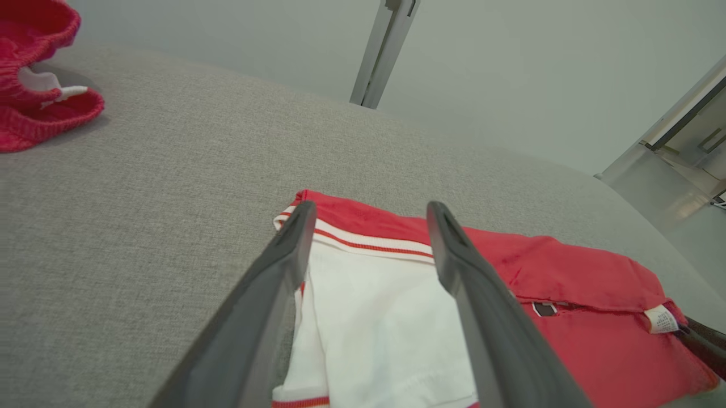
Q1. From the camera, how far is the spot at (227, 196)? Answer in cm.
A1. 20.9 cm

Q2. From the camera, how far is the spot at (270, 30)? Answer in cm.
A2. 57.6 cm

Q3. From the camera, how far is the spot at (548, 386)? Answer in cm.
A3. 5.0 cm

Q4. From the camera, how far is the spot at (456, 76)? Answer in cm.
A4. 70.3 cm

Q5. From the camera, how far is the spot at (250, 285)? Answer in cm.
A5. 6.8 cm

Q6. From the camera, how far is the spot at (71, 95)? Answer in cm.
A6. 19.3 cm

